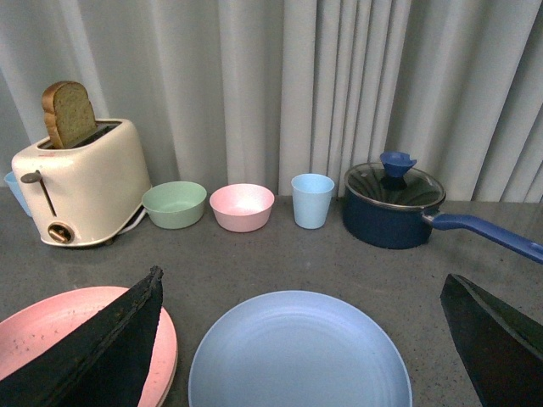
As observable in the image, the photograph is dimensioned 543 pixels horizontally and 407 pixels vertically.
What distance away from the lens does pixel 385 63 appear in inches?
22.62

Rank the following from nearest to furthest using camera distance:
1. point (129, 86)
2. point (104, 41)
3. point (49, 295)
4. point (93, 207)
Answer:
1. point (49, 295)
2. point (93, 207)
3. point (104, 41)
4. point (129, 86)

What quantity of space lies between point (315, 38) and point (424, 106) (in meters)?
0.24

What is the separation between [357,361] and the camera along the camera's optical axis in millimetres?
376

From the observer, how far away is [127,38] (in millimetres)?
599

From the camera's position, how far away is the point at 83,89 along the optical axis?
0.56m

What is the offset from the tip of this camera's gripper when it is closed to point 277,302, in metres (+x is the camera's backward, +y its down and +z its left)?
(-0.334, 0.099, 0.000)

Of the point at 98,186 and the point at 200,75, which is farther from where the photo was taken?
the point at 200,75

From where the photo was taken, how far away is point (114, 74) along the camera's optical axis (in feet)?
2.02

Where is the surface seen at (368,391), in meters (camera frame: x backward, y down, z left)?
(-0.347, 0.190, -0.100)

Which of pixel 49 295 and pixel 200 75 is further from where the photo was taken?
pixel 200 75

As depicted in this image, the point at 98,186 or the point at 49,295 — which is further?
the point at 98,186

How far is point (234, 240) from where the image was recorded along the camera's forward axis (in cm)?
58.1

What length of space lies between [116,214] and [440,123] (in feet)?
2.01

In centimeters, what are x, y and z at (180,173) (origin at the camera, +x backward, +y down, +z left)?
(-70.9, -7.2, 19.2)

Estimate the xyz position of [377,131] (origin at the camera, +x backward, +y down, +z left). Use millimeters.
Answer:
(-643, -145, -202)

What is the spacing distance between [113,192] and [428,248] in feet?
1.75

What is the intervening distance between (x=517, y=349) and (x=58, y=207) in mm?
565

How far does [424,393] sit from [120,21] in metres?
0.71

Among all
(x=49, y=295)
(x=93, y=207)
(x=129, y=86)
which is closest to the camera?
(x=49, y=295)

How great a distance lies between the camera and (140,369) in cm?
8.6

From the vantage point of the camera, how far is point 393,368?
35.7 cm

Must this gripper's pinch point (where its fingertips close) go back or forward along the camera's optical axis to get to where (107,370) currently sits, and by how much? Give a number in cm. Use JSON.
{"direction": "back", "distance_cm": 2.9}

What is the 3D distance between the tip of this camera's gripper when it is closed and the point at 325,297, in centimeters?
34.8

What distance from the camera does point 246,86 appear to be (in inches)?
23.41

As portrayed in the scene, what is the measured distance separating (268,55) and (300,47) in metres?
0.07

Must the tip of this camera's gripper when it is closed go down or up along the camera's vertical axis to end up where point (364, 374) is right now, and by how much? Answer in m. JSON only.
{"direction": "down", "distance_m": 0.158}
